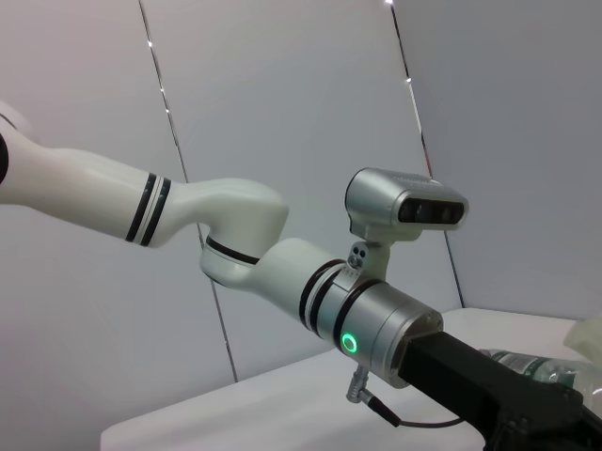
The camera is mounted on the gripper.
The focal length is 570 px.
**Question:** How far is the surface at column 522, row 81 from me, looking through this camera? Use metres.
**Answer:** That's 0.727 metres.

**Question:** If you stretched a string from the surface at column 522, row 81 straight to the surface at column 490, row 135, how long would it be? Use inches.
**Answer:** Somewhere around 3.9 inches.

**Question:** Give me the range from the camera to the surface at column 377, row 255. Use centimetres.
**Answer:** Maybe 44.1 centimetres.

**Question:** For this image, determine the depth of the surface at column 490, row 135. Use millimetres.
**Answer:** It's roughly 806 millimetres from the lens.

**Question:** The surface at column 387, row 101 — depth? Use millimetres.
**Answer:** Maybe 941 millimetres.

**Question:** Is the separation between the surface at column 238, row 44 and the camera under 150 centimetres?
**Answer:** yep

